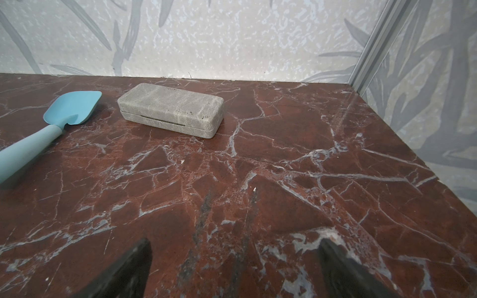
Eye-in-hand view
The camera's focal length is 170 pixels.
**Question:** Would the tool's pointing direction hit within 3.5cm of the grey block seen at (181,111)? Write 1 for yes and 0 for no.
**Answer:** 0

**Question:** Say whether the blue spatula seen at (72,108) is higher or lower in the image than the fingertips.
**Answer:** In the image, the blue spatula seen at (72,108) appears higher than the fingertips.

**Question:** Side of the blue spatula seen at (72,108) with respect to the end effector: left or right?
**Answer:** Hmm, left.

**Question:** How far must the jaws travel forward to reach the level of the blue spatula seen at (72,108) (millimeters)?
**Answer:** 223mm in the pointing direction.

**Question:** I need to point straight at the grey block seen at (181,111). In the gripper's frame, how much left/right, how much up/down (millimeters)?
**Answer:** Go 71mm left and 25mm up.

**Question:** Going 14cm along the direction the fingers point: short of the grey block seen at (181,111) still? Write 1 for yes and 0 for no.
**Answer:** 1

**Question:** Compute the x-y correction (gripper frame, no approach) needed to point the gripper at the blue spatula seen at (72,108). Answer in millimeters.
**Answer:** Shift 266mm left and 20mm up.

